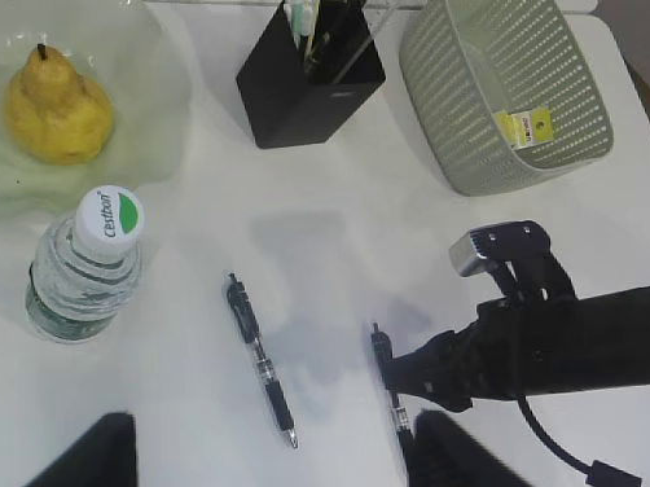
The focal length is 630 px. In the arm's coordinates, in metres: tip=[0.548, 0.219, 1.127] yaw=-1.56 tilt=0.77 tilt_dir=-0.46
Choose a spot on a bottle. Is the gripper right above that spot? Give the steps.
Bottle: pixel (86, 271)
Where the gripper would land: (55, 476)
Gap right in the image ≈ -0.011 m, after correcting for the viewing angle (in raw pixels, the point is right of the landing spot)
Gap up in the image ≈ 0.101 m
Image right, in the arm's axes = (cos(yaw), sin(yaw)) = (cos(-1.56), sin(-1.56)) = (0.011, -1.000)
Image up, in the arm's axes = (-sin(yaw), cos(yaw)) = (1.000, 0.011)
Move = gap right × image right + gap up × image up = -0.011 × (0.011, -1.000) + 0.101 × (1.000, 0.011) = (0.101, 0.012) m
New position = tip + move = (0.548, 0.219) + (0.101, 0.012) = (0.649, 0.231) m
Distance to move = √(0.101² + 0.012²) = 0.102 m
Lined up (within 0.02 m)? 0.102 ≥ 0.02, so no
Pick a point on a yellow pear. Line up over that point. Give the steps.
Yellow pear: pixel (57, 110)
Where the gripper would land: (55, 476)
Gap right in the image ≈ -0.029 m
Gap up in the image ≈ 0.237 m
Image right, in the arm's axes = (cos(yaw), sin(yaw)) = (cos(-1.56), sin(-1.56)) = (0.011, -1.000)
Image up, in the arm's axes = (-sin(yaw), cos(yaw)) = (1.000, 0.011)
Move = gap right × image right + gap up × image up = -0.029 × (0.011, -1.000) + 0.237 × (1.000, 0.011) = (0.237, 0.032) m
New position = tip + move = (0.548, 0.219) + (0.237, 0.032) = (0.785, 0.251) m
Distance to move = √(0.237² + 0.032²) = 0.239 m
Already lined up (within 0.02 m)? 0.239 ≥ 0.02, so no
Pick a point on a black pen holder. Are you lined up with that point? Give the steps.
Black pen holder: pixel (293, 110)
Where the gripper would land: (55, 476)
Gap right in the image ≈ 0.147 m
Gap up in the image ≈ 0.283 m
Image right, in the arm's axes = (cos(yaw), sin(yaw)) = (cos(-1.56), sin(-1.56)) = (0.011, -1.000)
Image up, in the arm's axes = (-sin(yaw), cos(yaw)) = (1.000, 0.011)
Move = gap right × image right + gap up × image up = 0.147 × (0.011, -1.000) + 0.283 × (1.000, 0.011) = (0.285, -0.144) m
New position = tip + move = (0.548, 0.219) + (0.285, -0.144) = (0.833, 0.075) m
Distance to move = √(0.285² + (-0.144)²) = 0.319 m
Lined up (within 0.02 m)? 0.319 ≥ 0.02, so no
